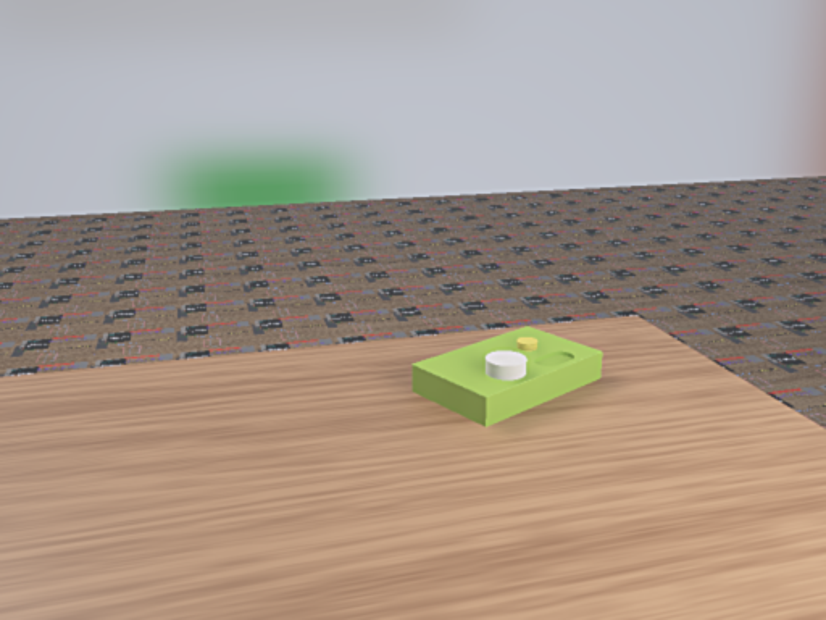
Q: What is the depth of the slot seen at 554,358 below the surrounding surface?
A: ~0.4 cm.
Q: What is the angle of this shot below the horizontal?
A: ~19 deg.
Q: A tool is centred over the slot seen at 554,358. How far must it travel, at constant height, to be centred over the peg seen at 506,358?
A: ~5.8 cm.
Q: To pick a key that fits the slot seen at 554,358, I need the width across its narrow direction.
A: ~2.4 cm.
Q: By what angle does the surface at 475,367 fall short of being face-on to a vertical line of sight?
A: ~0 deg.
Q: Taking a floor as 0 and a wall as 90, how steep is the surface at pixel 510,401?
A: ~90 deg.
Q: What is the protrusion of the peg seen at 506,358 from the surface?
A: ~1.3 cm.
